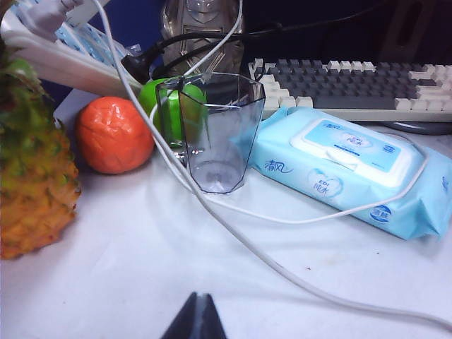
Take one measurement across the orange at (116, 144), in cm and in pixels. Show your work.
Physical size ≈ 7.7 cm
Endpoints: (92, 100), (131, 170)
Size in pixels = √((131 − 92)² + (170 − 100)²) = 80 px
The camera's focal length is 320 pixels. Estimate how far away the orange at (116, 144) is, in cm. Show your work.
Depth = focal length × physical size / size in pixels = 320 × 7.7 / 80 = 30.8 cm
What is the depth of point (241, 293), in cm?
24.4
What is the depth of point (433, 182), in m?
0.300
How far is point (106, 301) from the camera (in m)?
0.231
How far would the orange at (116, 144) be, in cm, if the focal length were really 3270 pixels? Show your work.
Depth = focal length × physical size / size in pixels = 3270 × 7.7 / 80 = 314.7 cm
